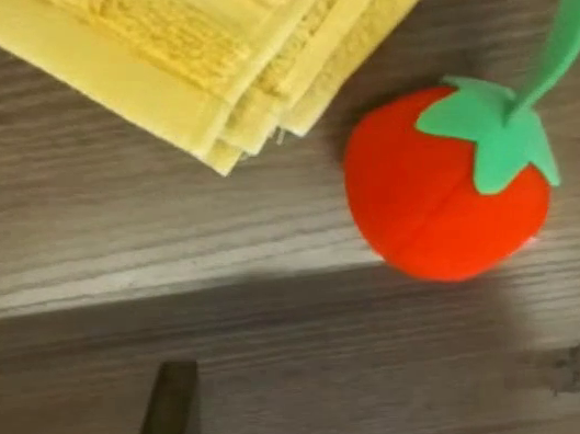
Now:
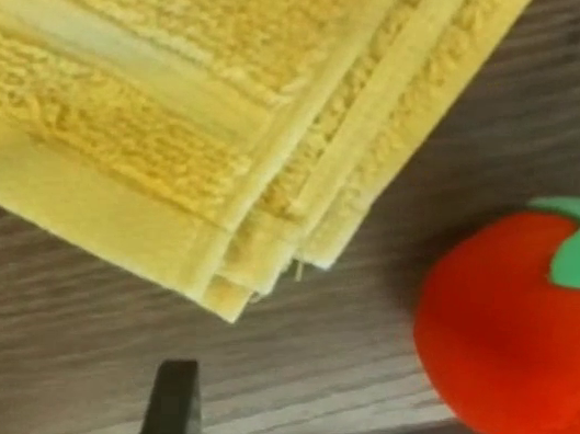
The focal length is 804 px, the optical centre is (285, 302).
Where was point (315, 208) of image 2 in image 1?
[297, 88]
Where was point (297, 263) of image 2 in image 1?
[280, 131]
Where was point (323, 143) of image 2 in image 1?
[308, 36]
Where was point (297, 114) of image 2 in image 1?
[290, 13]
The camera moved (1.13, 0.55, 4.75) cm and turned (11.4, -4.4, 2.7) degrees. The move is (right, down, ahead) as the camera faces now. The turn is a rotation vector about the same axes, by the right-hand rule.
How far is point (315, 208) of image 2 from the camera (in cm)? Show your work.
In image 1: (297, 88)
Lens distortion: small
With the camera's turn undone = (297, 88) rotated by (-11.4, 4.4, -2.7) degrees = (352, 251)
Shift in y = 251 - 208 = 43 px
Pixels from centre = 251 - 302 = -51 px
Depth = (focal length * move down - pixels from centre * move ahead) / shift = (804 * 0.55 - (-51) * 4.75) / 43 = (442.2 - (-242.25)) / 43 = 684.45 / 43 = 15.9 cm
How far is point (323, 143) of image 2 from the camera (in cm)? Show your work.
In image 1: (308, 36)
Lens distortion: small
With the camera's turn undone = (308, 36) rotated by (-11.4, 4.4, -2.7) degrees = (359, 202)
Shift in y = 202 - 143 = 59 px
Pixels from centre = 202 - 302 = -100 px
Depth = (focal length * move down - pixels from centre * move ahead) / shift = (804 * 0.55 - (-100) * 4.75) / 59 = (442.2 - (-475)) / 59 = 917.2 / 59 = 15.5 cm
